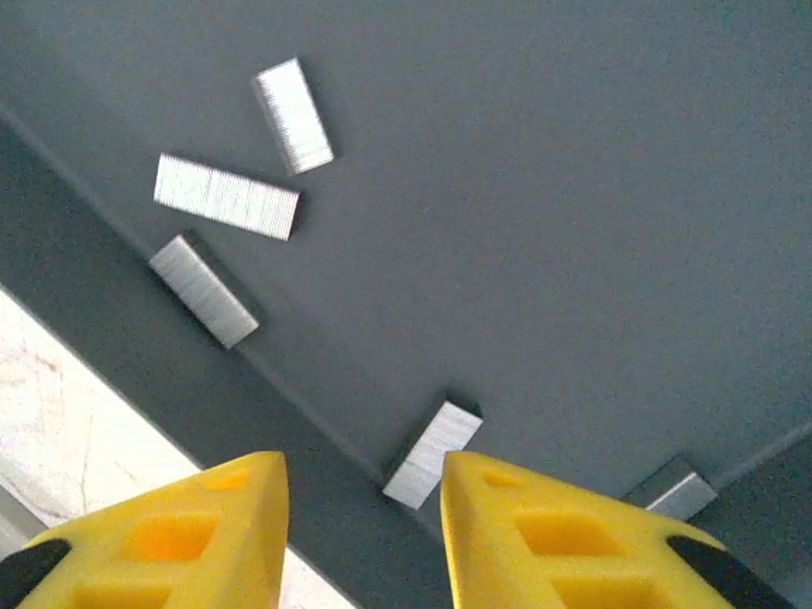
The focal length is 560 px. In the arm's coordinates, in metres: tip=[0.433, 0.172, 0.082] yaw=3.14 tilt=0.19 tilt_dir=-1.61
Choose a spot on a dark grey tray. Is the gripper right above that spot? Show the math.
Dark grey tray: at (544, 145)
Where the gripper would land: (360, 338)
Gap right in the image ≈ 0.047 m
Gap up in the image ≈ 0.051 m
Image right, in the arm's axes = (cos(yaw), sin(yaw)) = (cos(3.14), sin(3.14)) = (-1.000, 0.002)
Image up, in the arm's axes = (-sin(yaw), cos(yaw)) = (-0.002, -1.000)
Move = gap right · image right + gap up · image up = 0.047 · (-1.000, 0.002) + 0.051 · (-0.002, -1.000) = (-0.047, -0.051) m
New position = tip + move = (0.433, 0.172) + (-0.047, -0.051) = (0.386, 0.121) m
Length of the move = √((-0.047)² + (-0.051)²) = 0.069 m
Lined up (within 0.02 m)? 0.069 ≥ 0.02, so no
